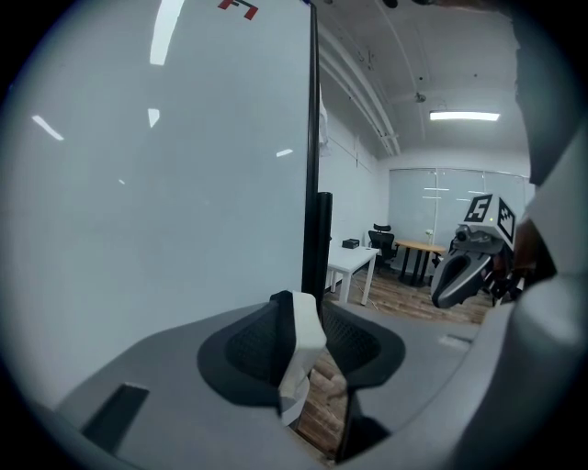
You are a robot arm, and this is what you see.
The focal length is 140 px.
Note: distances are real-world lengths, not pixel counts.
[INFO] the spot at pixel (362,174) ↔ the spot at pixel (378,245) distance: 1.533 m
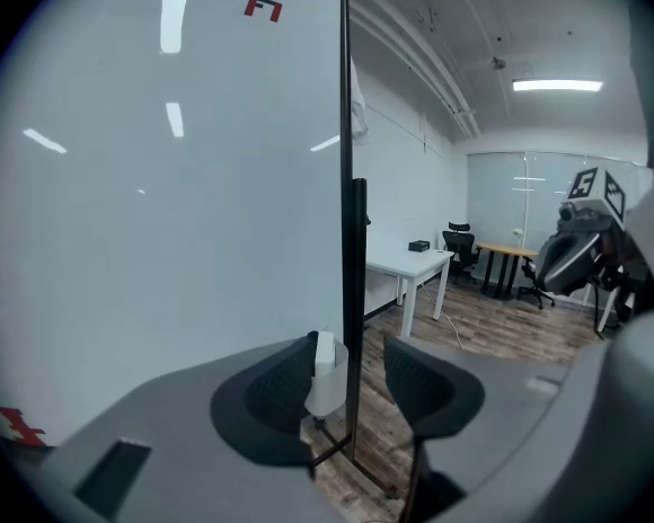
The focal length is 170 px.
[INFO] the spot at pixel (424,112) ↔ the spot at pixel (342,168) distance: 3.056 m
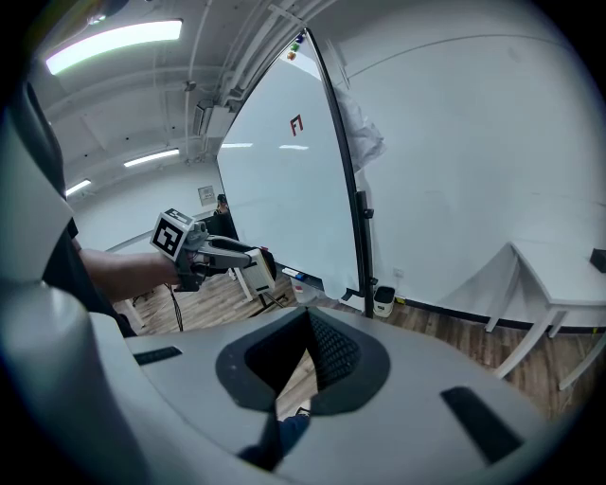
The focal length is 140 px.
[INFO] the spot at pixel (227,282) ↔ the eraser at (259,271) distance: 2.783 m
